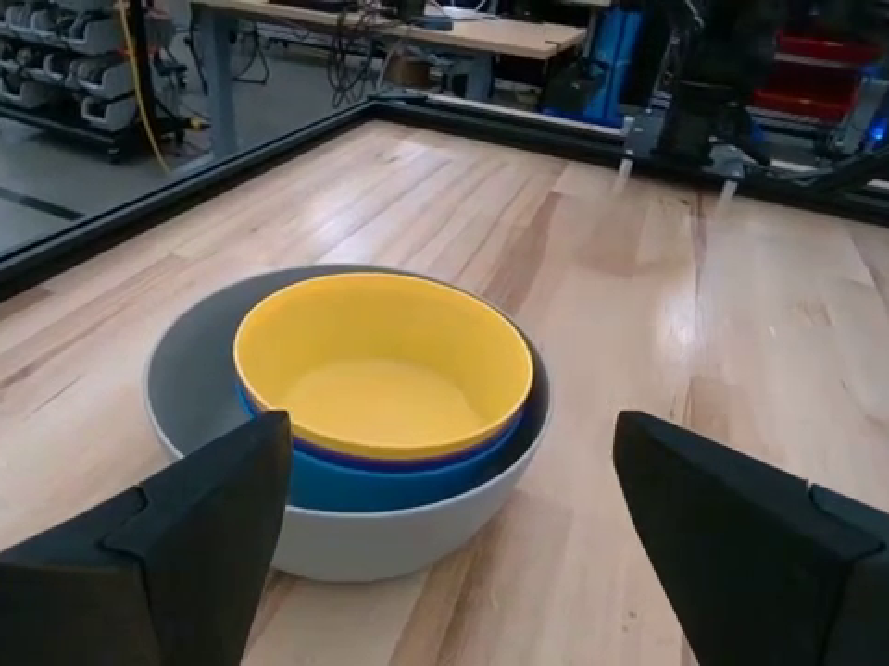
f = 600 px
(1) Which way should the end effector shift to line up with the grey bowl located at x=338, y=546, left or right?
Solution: Left
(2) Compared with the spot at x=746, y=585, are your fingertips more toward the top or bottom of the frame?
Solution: Top
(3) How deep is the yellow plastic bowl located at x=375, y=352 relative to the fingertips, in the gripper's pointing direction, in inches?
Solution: 6.9 in
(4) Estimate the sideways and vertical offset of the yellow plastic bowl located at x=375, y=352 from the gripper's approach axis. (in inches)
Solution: 1.0 in left / 2.0 in down
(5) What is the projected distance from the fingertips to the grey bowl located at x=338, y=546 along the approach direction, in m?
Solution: 0.061 m
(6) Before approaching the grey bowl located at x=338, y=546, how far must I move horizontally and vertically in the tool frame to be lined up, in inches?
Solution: 1.2 in left / 2.9 in down
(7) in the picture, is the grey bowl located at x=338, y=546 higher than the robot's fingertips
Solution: No
